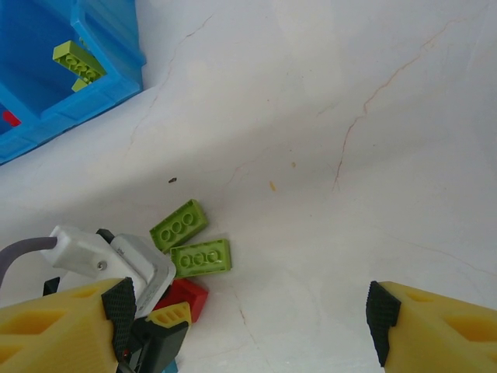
Input: For someone looking through this camera's viewfinder, is the lime green lego near x=70, y=54 on their right or left?
Output: left
Input: Suppose the long lime green brick near x=187, y=221 leans over sideways onto the lime green lego near x=70, y=54. Which side of the long lime green brick near x=187, y=221 should be propped, right or left, camera's view?
Output: left
Input: Rejecting the object shown higher in the frame, which of the lime green lego near x=70, y=54 or the long lime green brick near x=187, y=221 would be chosen?
Output: the long lime green brick
